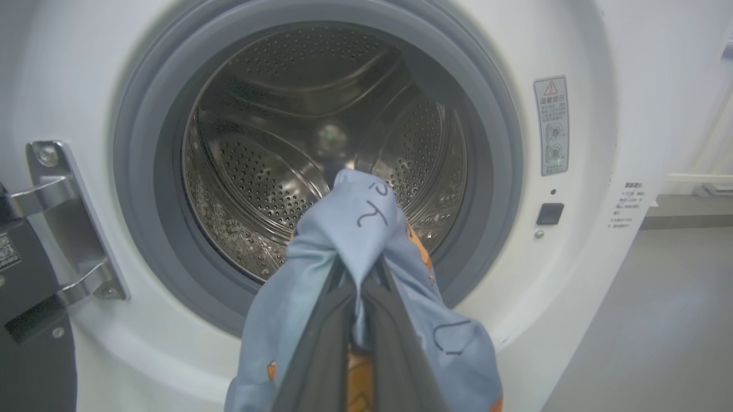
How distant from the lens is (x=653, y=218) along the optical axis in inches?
42.72

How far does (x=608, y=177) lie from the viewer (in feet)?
0.726

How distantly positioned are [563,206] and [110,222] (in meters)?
0.359

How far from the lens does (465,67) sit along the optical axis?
18.0cm

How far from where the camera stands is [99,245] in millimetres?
206

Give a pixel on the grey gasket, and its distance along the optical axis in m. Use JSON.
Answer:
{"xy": [142, 218], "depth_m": 0.206}

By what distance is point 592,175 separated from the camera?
22.6 cm

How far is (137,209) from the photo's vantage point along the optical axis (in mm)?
201

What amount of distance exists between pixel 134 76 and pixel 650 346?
3.276 feet

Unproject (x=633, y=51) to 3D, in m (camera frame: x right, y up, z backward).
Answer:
(0.181, 0.100, -0.179)

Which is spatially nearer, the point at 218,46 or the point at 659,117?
the point at 218,46

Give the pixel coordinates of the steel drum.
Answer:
(270, 160)

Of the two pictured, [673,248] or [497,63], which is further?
[673,248]

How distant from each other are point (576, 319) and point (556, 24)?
281 mm

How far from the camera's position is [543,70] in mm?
192

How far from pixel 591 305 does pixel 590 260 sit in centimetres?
6.4

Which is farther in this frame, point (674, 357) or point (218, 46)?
point (674, 357)

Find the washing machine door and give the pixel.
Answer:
[25, 343]

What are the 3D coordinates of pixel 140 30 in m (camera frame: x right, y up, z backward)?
(-0.121, 0.092, -0.148)

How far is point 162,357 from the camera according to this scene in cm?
25.7
